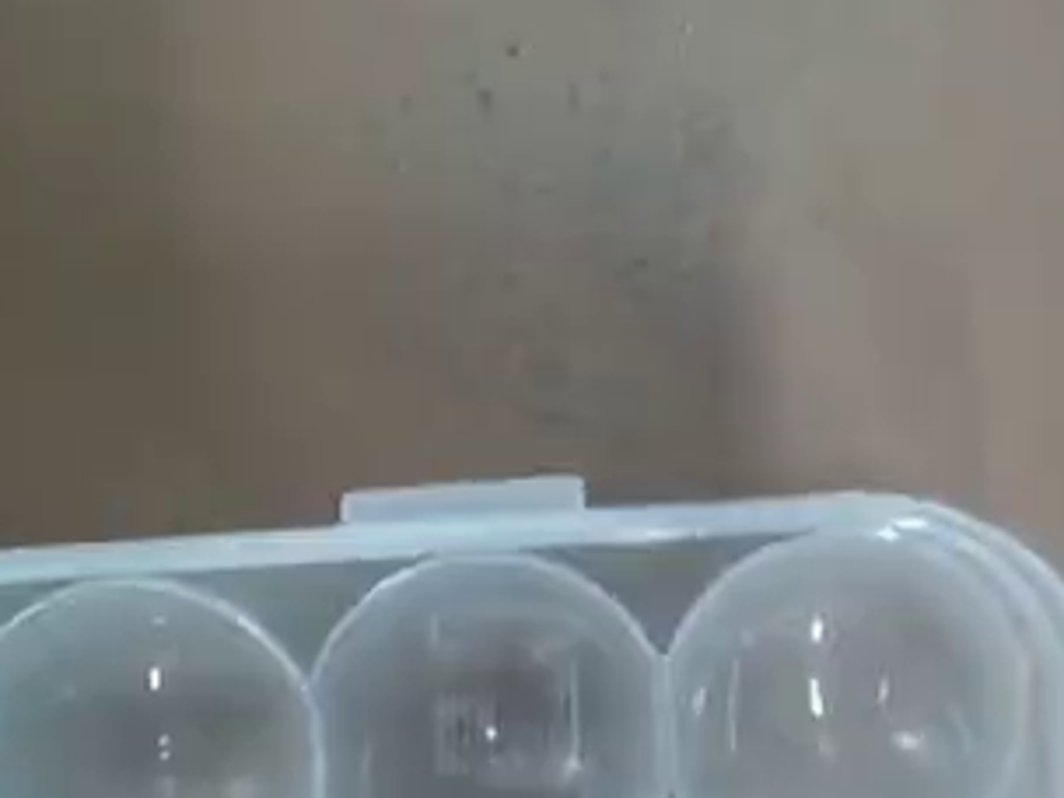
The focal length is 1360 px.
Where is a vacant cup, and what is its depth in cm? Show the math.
Location: (488, 691)
Endpoints: (322, 736), (661, 718)
Size in the image = √((661 − 322)² + (736 − 718)²) = 339 px
Actual size ≈ 4.7 cm
Depth = focal length × actual size ÷ size in the image = 1360 × 4.7 ÷ 339 = 18.9 cm
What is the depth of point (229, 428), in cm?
20.3
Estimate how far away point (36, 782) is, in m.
0.19
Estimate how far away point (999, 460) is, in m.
0.20
